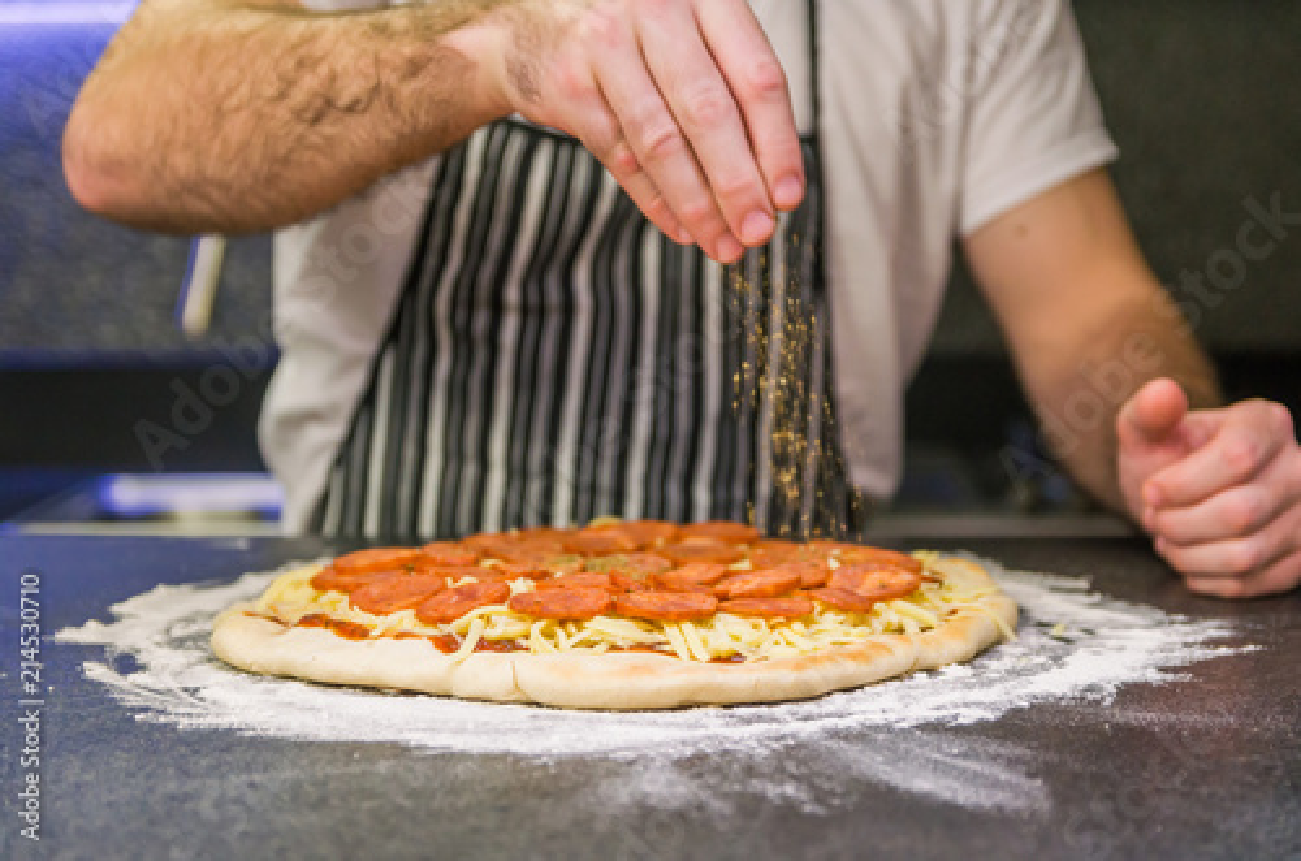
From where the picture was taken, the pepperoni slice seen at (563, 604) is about 38.0 inches away.
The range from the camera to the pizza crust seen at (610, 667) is 35.9 inches.
